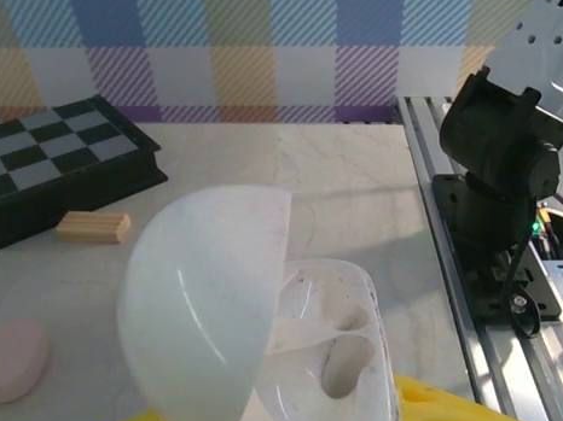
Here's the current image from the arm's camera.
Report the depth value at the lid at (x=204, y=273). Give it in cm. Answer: 5.8 cm
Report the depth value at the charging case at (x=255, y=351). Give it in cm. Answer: 5.4 cm
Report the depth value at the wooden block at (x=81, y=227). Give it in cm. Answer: 44.4 cm
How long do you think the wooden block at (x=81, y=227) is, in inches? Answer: 2.6 in
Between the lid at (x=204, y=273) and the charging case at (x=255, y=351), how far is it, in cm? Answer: 1.1 cm
